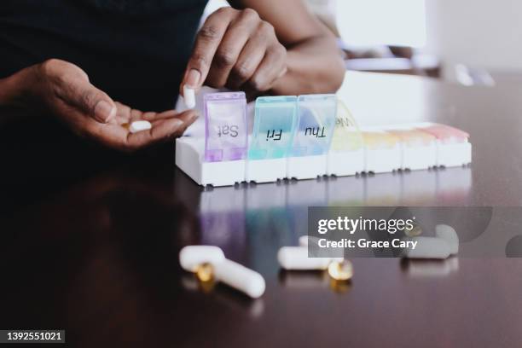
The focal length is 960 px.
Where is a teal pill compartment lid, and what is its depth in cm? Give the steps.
Position in the image: (273, 127)
Opposite edges: (263, 159), (282, 95)
Apparent size = √((282 − 263)² + (159 − 95)²) = 67 px
Real size ≈ 4.5 cm
Depth = focal length × real size / apparent size = 960 × 4.5 / 67 = 64.5 cm
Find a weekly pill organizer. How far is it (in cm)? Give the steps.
Position in the image: (306, 143)
Opposite edges: (176, 141), (470, 143)
Apparent size = √((470 − 176)² + (143 − 141)²) = 294 px
Real size ≈ 20.3 cm
Depth = focal length × real size / apparent size = 960 × 20.3 / 294 = 66.3 cm
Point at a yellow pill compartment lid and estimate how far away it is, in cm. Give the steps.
Position in the image: (345, 131)
Opposite edges: (340, 100), (347, 151)
Apparent size = √((347 − 340)² + (151 − 100)²) = 51 px
Real size ≈ 3.7 cm
Depth = focal length × real size / apparent size = 960 × 3.7 / 51 = 69.6 cm
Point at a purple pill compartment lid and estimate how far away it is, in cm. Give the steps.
Position in the image: (225, 126)
Opposite edges: (225, 160), (227, 92)
Apparent size = √((227 − 225)² + (160 − 92)²) = 68 px
Real size ≈ 4.6 cm
Depth = focal length × real size / apparent size = 960 × 4.6 / 68 = 64.9 cm
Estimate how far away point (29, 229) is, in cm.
56.6
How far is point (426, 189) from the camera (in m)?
0.65
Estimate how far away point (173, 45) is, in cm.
93.8
